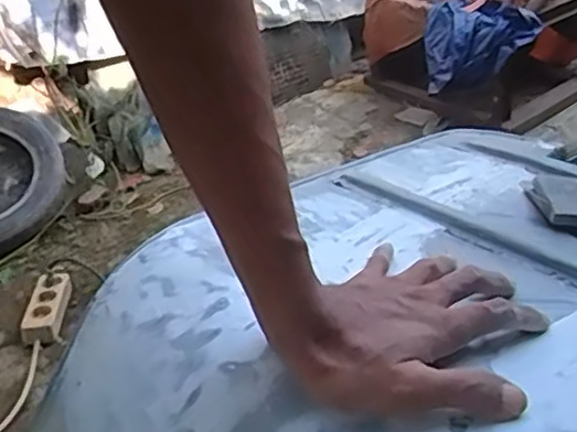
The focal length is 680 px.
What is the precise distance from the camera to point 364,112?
1.98 m

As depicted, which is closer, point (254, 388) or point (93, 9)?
point (254, 388)

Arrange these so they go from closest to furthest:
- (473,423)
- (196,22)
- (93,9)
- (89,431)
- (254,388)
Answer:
(196,22) → (473,423) → (254,388) → (89,431) → (93,9)

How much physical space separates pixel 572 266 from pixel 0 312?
1.14m

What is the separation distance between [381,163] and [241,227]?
0.37 m

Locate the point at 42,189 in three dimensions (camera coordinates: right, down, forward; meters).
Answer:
(-0.534, -0.066, 1.542)

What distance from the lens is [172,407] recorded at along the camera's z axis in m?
0.44

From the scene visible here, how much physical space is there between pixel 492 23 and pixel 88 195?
3.511ft

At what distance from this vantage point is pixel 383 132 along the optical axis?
1.86 metres

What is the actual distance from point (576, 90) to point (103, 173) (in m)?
1.40

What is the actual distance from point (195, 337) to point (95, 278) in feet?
3.33

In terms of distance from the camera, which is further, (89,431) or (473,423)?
(89,431)

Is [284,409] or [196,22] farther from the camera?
[284,409]

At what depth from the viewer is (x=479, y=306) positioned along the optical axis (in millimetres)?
435

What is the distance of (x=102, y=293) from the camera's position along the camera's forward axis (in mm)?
550

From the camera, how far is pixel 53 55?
5.419 ft

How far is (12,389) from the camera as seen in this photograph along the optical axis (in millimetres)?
1225

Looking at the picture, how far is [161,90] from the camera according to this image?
36.4 cm

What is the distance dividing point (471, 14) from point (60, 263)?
3.724 ft

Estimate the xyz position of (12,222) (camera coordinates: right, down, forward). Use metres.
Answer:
(-0.565, 0.005, 1.471)

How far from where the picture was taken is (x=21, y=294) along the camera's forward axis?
1401 millimetres

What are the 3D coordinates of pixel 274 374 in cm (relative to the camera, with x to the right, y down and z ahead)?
(-0.7, 9.4, 43.0)

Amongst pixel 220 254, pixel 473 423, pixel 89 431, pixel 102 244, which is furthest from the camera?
pixel 102 244
